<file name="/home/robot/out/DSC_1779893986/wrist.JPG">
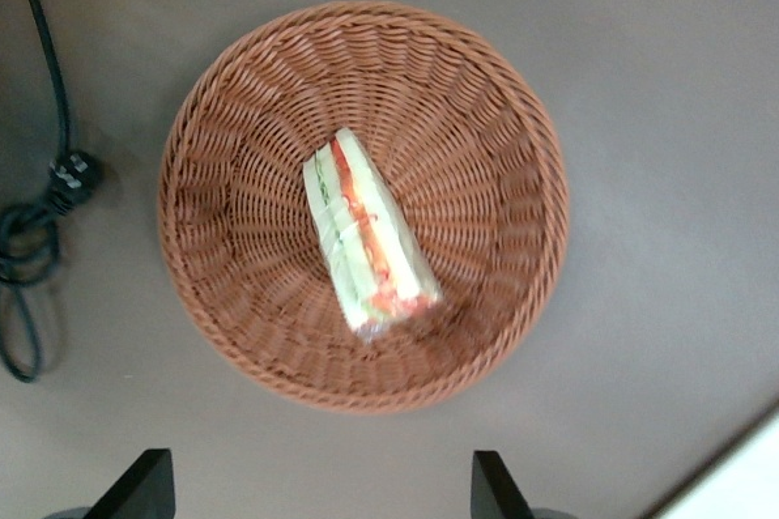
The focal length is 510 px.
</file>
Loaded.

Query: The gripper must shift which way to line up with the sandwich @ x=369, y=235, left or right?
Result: right
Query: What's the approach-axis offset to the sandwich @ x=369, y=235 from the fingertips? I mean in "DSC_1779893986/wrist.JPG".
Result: roughly 162 millimeters
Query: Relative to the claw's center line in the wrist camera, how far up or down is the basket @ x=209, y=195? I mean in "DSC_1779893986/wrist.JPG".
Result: up 89 millimeters
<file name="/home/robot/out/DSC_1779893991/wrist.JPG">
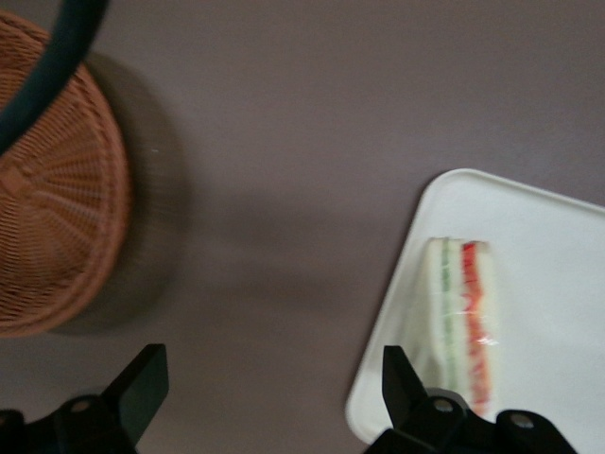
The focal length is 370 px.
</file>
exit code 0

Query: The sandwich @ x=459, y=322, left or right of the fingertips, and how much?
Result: right 128 millimeters
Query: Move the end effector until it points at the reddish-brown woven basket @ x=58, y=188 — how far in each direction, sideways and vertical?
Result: left 229 millimeters / up 61 millimeters
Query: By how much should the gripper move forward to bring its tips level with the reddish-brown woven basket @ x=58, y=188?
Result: roughly 209 millimeters
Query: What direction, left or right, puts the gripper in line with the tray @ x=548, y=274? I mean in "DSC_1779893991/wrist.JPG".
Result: right
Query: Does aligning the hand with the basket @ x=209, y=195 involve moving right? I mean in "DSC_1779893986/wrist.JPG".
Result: no
